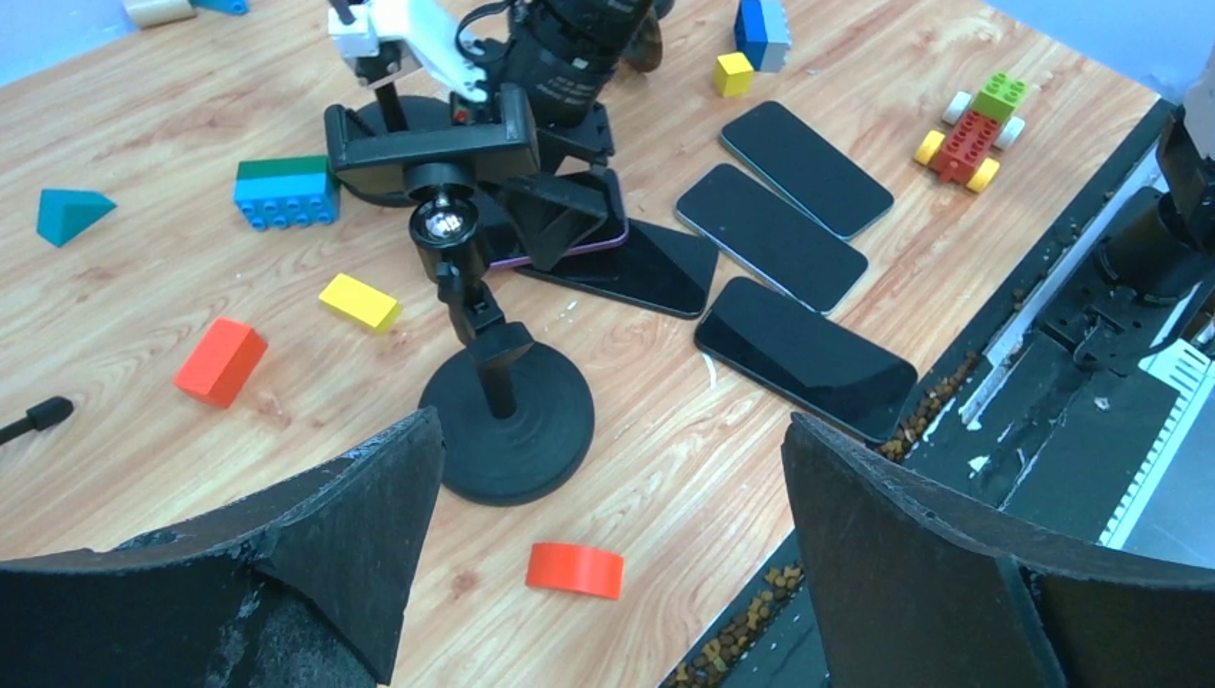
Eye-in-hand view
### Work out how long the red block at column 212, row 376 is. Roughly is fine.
2 in

